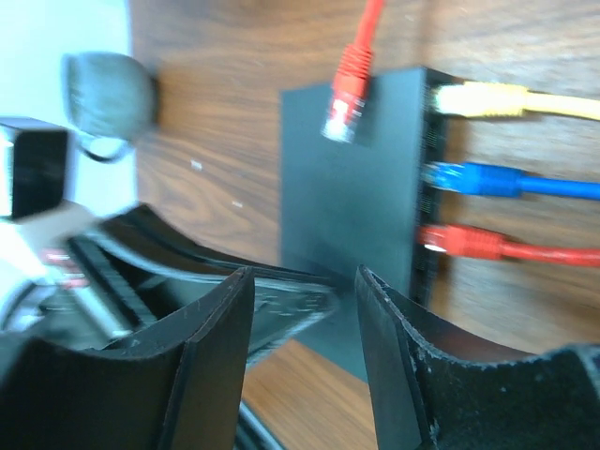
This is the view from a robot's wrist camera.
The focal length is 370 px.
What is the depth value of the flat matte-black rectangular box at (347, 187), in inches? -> Close to 7.6 in.
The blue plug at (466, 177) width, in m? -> That'd be about 0.013 m.
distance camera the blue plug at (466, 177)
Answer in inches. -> Depth: 6.0 in.
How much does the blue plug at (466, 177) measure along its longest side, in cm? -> It's about 3.7 cm long.
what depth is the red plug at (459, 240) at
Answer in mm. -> 158 mm from the camera.
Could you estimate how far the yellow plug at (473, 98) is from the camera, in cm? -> 14.7 cm or so.
